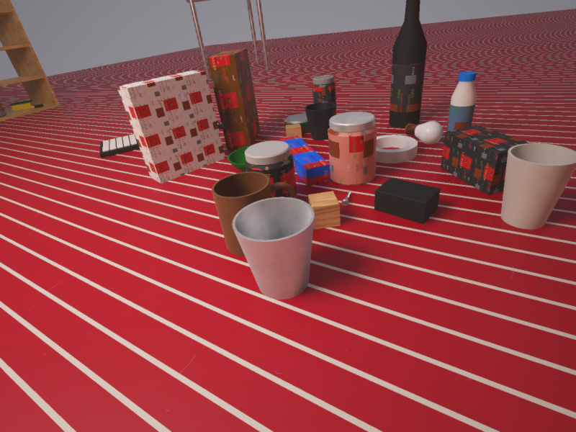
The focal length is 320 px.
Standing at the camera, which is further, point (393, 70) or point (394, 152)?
point (393, 70)

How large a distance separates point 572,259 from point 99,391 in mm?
524

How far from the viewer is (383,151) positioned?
64.7 centimetres

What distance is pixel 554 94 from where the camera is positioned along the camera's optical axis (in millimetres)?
919

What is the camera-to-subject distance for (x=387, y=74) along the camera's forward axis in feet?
4.833

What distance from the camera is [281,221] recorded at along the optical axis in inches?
15.56

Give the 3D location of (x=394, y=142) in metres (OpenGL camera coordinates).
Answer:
(0.238, 0.164, -0.715)

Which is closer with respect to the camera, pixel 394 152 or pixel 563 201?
pixel 563 201

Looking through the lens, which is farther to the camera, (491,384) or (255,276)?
(255,276)

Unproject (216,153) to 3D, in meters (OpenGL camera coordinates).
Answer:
(-0.171, 0.149, -0.766)

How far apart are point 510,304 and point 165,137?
2.120 feet

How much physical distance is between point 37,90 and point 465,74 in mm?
2193

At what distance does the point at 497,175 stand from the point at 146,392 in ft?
1.771

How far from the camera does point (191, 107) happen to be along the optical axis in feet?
2.258

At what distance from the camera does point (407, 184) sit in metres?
0.495

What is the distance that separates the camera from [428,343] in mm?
302

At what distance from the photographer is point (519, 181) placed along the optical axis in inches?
15.78

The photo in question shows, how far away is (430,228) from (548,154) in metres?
0.173

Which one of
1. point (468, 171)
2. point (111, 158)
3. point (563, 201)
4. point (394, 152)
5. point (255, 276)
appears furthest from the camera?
point (111, 158)

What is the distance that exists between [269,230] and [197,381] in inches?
7.09

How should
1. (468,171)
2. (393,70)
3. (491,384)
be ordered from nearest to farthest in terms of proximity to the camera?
(491,384), (468,171), (393,70)

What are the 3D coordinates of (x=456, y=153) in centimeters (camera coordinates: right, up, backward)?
(29.3, 10.8, -55.6)

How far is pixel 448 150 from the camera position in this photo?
57.3 centimetres
